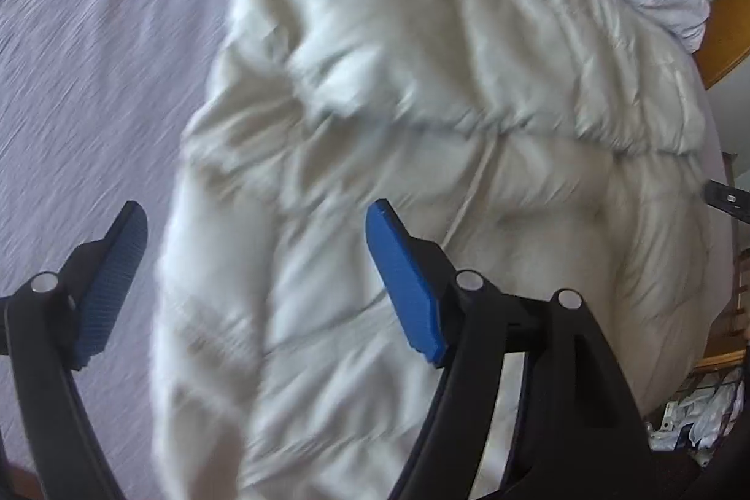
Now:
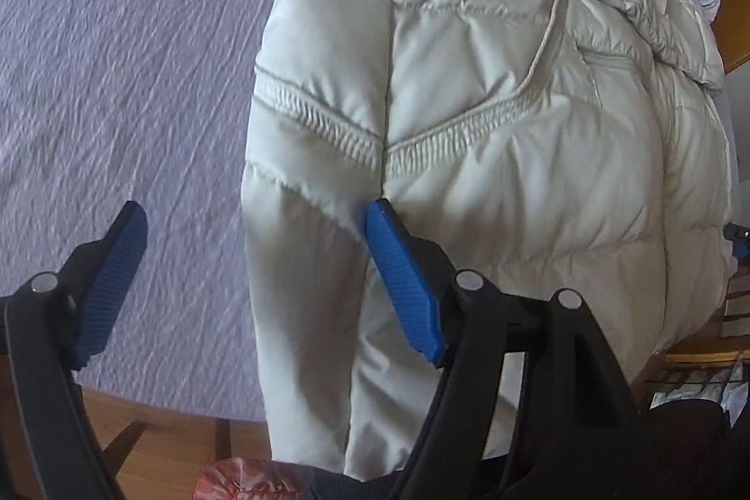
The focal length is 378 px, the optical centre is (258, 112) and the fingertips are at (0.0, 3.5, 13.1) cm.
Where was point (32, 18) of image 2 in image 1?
out of view
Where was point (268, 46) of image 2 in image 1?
[162, 260]
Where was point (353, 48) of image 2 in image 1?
[232, 270]
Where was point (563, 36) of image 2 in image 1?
[484, 210]
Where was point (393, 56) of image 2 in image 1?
[271, 276]
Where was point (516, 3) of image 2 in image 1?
[429, 185]
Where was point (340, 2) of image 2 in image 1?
[227, 218]
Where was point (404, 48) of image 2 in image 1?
[286, 264]
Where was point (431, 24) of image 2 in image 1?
[320, 231]
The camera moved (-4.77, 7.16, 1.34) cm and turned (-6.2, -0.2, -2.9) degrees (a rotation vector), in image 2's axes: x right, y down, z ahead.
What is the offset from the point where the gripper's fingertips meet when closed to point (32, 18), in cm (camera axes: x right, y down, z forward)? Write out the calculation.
In image 1: out of view, so can't triangulate
Depth ≈ 16.8 cm
Right of the camera ≈ -11.8 cm
Down from the camera ≈ -4.9 cm
Offset = (right, down, depth) - fingertips = (-11.8, -4.9, 16.8) - (0.0, 3.5, 13.1) = (-11.8, -8.4, 3.7) cm
Would the fingertips close on that exact spot? no
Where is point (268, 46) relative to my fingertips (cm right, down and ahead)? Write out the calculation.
In image 1: (162, 260)
Lens distortion: small
Corrected for the turn = (162, 260) rotated by (6.2, 0.2, 2.9) degrees = (161, 210)
Parallax in y = 210 - 46 = 164 px
Pixels from centre = 210 - 112 = 98 px
Depth = (focal length × move down - pixels from centre × move ahead) / parallax = (378 × 7.16 - 98 × 1.34) / 164 = (2706.48 - 131.32) / 164 = 2575.16 / 164 = 15.7 cm
Right of the camera = (x - centre x) × depth / focal length = (268 - 258) × 15.7 / 378 = 0.4 cm
Down from the camera = (y - centre y) × depth / focal length = (46 - 112) × 15.7 / 378 = -2.7 cm
Offset = (right, down, depth) - fingertips = (0.4, -2.7, 15.7) - (0.0, 3.5, 13.1) = (0.4, -6.2, 2.6) cm
Would the fingertips close on that exact spot? no
